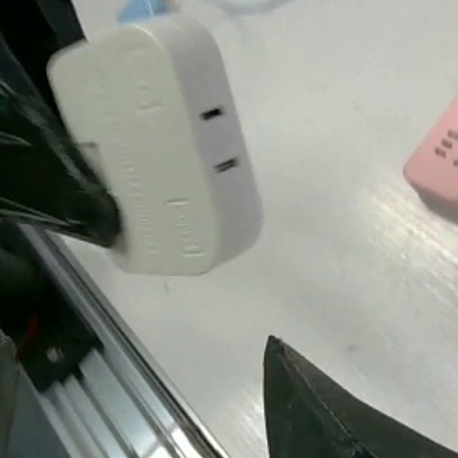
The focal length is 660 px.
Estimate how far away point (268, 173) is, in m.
0.50
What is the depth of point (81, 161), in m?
0.18
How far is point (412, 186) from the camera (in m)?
0.41
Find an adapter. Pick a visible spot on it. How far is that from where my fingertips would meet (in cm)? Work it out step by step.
Where the fingertips would meet: pixel (136, 354), depth ≈ 14.9 cm
Adapter: pixel (161, 142), depth ≈ 16.1 cm
Forward = object depth − fingertip depth = 16.1 − 14.9 = 1.2 cm
Right of the fingertips ≈ 0.6 cm
Down from the fingertips ≈ -5.0 cm
Total distance = √(forward² + right² + down²) = √(1.2² + 0.6² + (-5.0)²) = 5.2 cm
